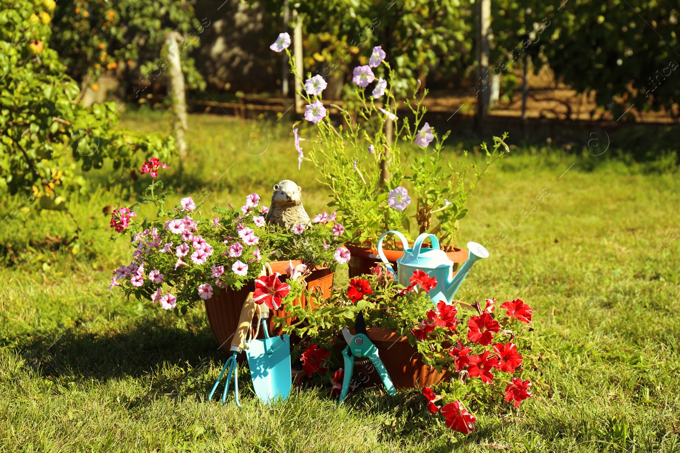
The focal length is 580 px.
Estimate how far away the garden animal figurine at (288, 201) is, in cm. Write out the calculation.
Endpoints: (288, 179), (288, 229)
True size ≈ 19.5 cm
Size in pixels = 229 - 179 = 50 px
Distance from the camera = focal length * true size / size in pixels = 580 * 19.5 / 50 = 226.2 cm
